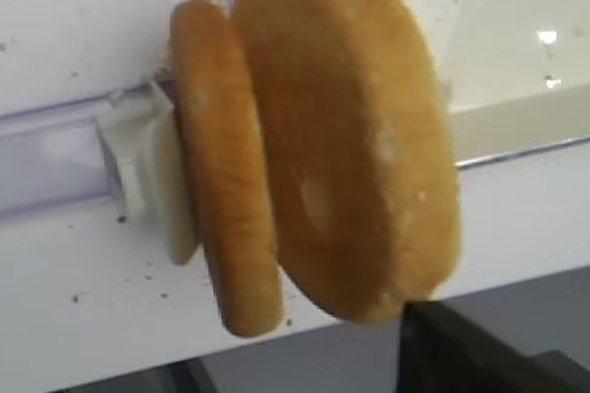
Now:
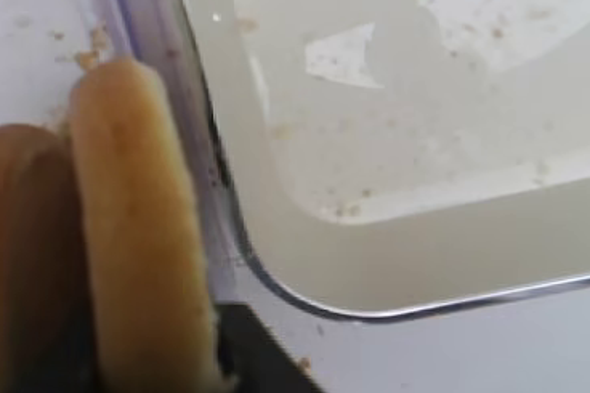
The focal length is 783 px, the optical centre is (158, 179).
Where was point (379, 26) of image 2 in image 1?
out of view
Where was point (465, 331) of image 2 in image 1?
hidden
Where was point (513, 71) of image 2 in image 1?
[492, 18]
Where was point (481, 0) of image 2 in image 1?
out of view
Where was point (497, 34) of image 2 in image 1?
out of view
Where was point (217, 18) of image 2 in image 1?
out of view
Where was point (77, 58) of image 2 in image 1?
out of view
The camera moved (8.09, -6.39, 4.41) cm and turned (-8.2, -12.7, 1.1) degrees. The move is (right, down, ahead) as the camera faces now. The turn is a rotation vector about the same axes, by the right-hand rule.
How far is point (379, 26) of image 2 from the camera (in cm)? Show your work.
In image 1: out of view, so can't triangulate
Depth ≈ 16.5 cm
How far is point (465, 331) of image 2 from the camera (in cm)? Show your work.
In image 1: hidden, so can't triangulate
Depth ≈ 20.2 cm
